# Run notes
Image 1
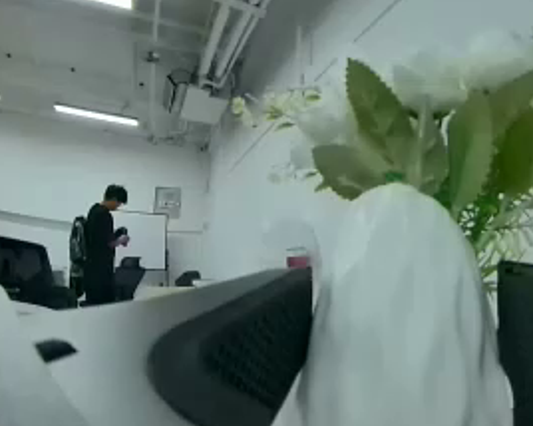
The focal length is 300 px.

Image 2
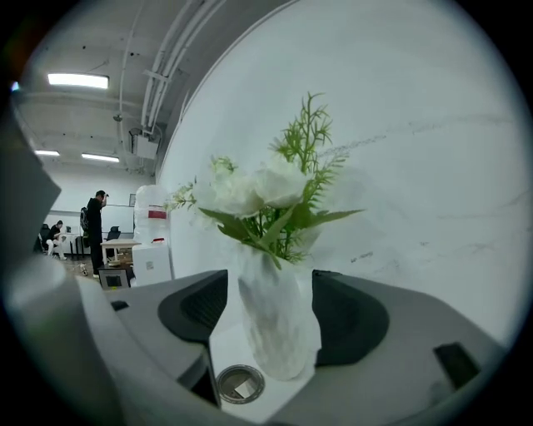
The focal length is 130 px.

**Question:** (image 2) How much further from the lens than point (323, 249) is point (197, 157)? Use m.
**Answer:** 0.34 m.

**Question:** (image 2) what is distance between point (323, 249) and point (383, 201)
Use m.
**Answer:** 0.09 m.

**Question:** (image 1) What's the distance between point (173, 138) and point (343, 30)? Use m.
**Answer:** 5.30 m.

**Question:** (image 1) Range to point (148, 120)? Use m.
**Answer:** 5.74 m.

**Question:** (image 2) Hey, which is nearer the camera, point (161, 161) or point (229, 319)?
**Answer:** Point (229, 319).

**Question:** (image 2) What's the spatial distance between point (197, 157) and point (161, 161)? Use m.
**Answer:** 4.20 m.

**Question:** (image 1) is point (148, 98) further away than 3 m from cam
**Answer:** Yep.

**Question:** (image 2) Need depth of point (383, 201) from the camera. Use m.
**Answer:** 0.11 m.

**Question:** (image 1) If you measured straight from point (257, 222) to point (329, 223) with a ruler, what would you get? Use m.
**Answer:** 1.39 m.

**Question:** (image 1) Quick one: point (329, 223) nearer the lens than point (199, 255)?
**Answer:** Yep.

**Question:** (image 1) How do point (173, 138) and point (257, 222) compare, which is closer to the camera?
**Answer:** Point (257, 222).

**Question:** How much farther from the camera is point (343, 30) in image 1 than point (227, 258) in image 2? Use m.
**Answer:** 1.27 m.

